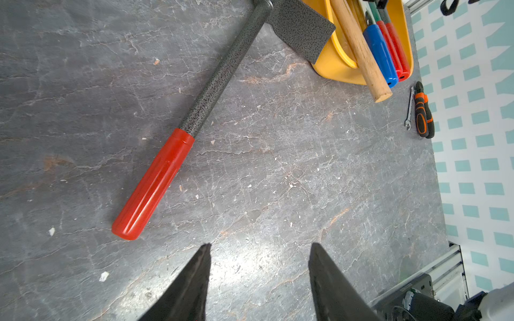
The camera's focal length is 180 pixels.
Seen from the wrist camera, is moving the wooden handle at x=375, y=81 toward the speckled dark shaft a move to the right or to the left? Format: JSON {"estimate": "left"}
If the goal is to widen the gap to the wooden handle, should the gripper travel up or down in the image? Format: JSON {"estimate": "down"}
Keeping the wooden handle where it is, which way must the red grip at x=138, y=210 be moved to reach it, right or left? Format: JSON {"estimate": "right"}
Considering only vertical motion in the image, which direction moves the gripper away from the speckled dark shaft? Format: JSON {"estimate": "down"}
Is the red grip a place that the wooden handle reaches by moving closer to the camera or farther from the camera? Format: JSON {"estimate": "closer"}
In the wrist camera image, which vertical direction is the red grip from the wooden handle? Reply with down or up. Format: JSON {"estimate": "down"}
Is it true that advancing the gripper 7.3cm would make its fingertips undershoot the speckled dark shaft? Format: JSON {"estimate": true}
